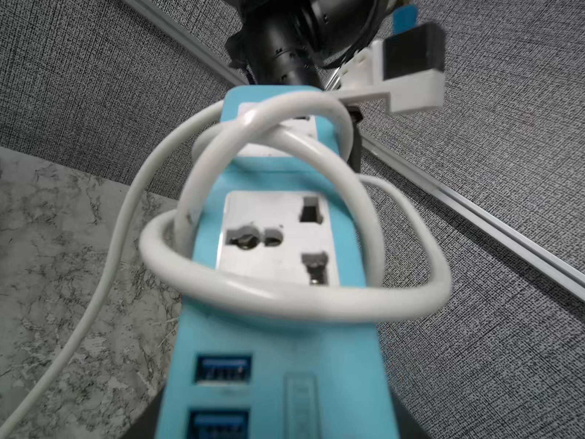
Query: Looking at this photo, what's the depth of the surface at 224,57, in cm? Round it. Answer in JSON.
Result: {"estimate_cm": 65}
Query: Looking at this photo, what's the depth of the surface at 512,269, in cm? Round it. Answer in JSON.
Result: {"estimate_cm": 48}
Query: Looking at this photo, what's the depth of the surface at 24,396, in cm? Round it. Answer in JSON.
Result: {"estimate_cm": 27}
Query: Looking at this photo, what's the depth of the surface at 371,15, in cm? Round it. Answer in JSON.
Result: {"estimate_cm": 21}
Query: Looking at this photo, what's the depth of the surface at 105,191, in cm? Round it. Answer in JSON.
Result: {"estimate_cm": 59}
Query: Looking at this photo, what's the depth of the surface at 56,217, in cm? Round it. Answer in JSON.
Result: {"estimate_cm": 45}
